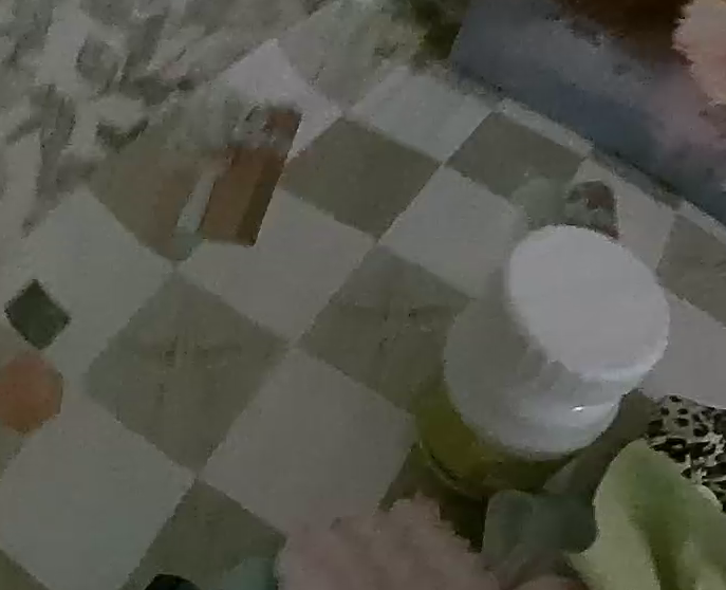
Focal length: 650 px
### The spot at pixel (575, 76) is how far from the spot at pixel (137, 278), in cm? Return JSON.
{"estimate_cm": 26.9}

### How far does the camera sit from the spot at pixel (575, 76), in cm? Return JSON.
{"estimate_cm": 36.2}

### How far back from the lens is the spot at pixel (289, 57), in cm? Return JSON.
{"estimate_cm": 35.1}

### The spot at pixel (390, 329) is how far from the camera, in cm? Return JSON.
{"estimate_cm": 27.9}

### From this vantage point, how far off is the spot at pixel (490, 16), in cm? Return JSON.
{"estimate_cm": 36.9}

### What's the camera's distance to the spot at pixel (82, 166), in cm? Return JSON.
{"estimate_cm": 31.6}

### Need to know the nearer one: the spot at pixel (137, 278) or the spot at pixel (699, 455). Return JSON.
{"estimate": "spot at pixel (699, 455)"}

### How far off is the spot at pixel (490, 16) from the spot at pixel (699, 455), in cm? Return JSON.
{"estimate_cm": 28.4}

